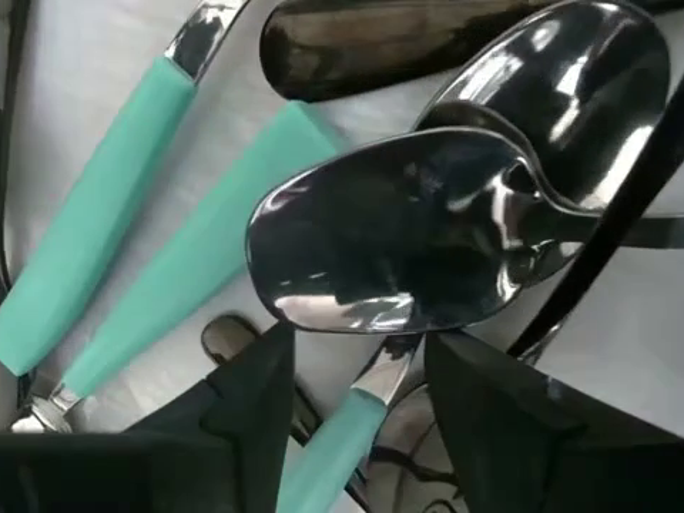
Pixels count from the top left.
[request] If the teal-green handle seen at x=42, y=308 slid sideways at a constant speed, which way, left or right, would get it out of the photo sooner?
Options: left | right
[reply] left
[request] Which way should the teal-green handle be pushed to move it toward the nearest side edge of the photo, left or right?
Options: left | right
[reply] left
